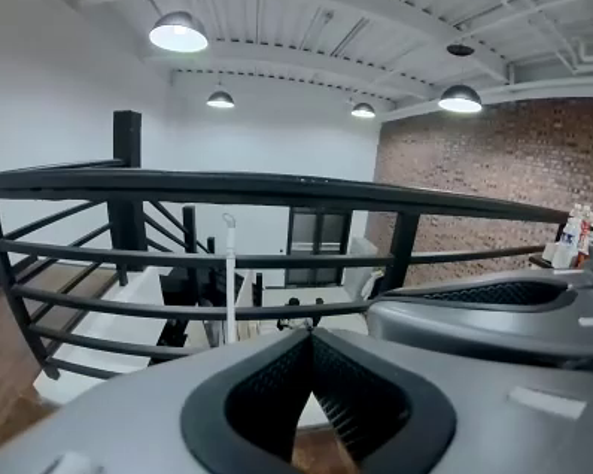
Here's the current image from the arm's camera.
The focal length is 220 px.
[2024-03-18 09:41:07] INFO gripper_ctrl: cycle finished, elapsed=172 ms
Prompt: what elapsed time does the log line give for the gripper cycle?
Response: the log gives an elapsed time of 172 ms.

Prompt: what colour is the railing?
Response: the railing is black.

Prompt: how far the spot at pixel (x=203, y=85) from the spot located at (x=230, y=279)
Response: 19 feet

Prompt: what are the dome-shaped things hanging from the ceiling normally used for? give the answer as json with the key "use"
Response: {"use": "lighting up the room"}

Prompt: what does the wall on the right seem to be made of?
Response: the wall on the right looks like it's made of brick.

